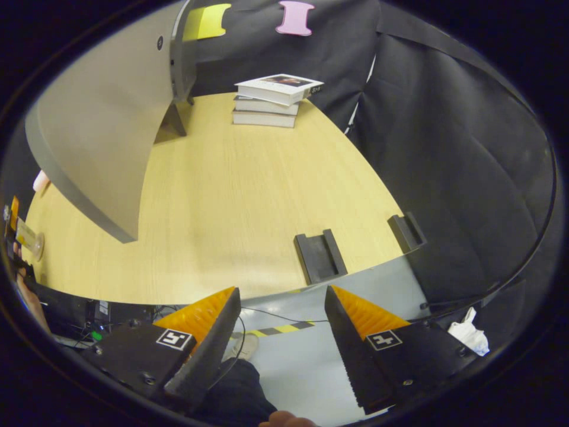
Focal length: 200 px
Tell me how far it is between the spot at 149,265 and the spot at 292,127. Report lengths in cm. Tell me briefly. The spot at 149,265 and the spot at 292,127 sit about 46.3 centimetres from each other.
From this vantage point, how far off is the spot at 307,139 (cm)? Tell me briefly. The spot at 307,139 appears at a camera distance of 42.6 centimetres.
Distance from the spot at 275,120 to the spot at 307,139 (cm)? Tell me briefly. Straight-line distance, the spot at 307,139 to the spot at 275,120: 10.0 centimetres.
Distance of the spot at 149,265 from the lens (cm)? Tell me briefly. The z-distance from the camera to the spot at 149,265 is 21.4 centimetres.
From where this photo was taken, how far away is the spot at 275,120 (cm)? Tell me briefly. In camera coordinates, the spot at 275,120 has a depth of 42.9 centimetres.
